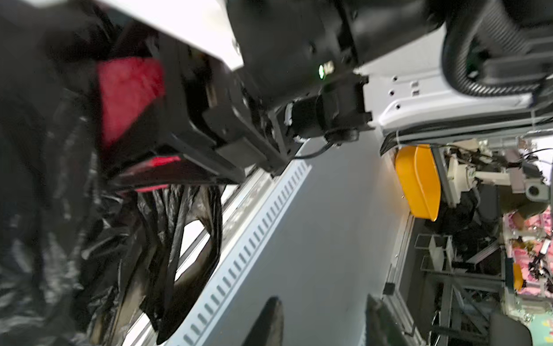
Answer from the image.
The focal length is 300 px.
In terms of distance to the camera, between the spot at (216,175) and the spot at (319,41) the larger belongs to the spot at (216,175).
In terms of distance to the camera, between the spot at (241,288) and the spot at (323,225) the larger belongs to the spot at (323,225).
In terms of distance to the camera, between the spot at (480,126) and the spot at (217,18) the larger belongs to the spot at (480,126).
